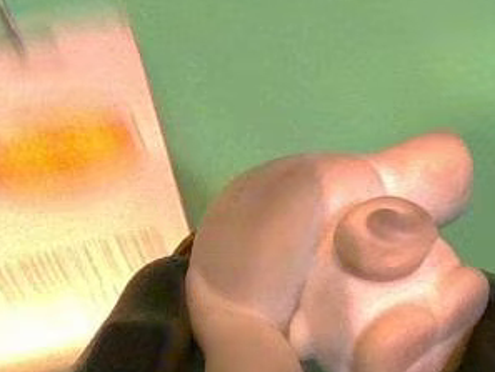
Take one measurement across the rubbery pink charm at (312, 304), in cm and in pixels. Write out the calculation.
Actual size ≈ 3.6 cm
Edge pixels: (193, 324), (484, 276)
Size in pixels = √((484 - 193)² + (324 - 276)²) = 295 px
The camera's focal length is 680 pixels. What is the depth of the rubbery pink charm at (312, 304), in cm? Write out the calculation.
Depth = focal length · actual size / size in pixels = 680 · 3.6 / 295 = 8.3 cm
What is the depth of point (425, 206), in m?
0.091
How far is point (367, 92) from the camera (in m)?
0.173
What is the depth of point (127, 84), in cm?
15.9
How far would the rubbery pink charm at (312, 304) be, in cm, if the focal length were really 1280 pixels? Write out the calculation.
Depth = focal length · actual size / size in pixels = 1280 · 3.6 / 295 = 15.6 cm
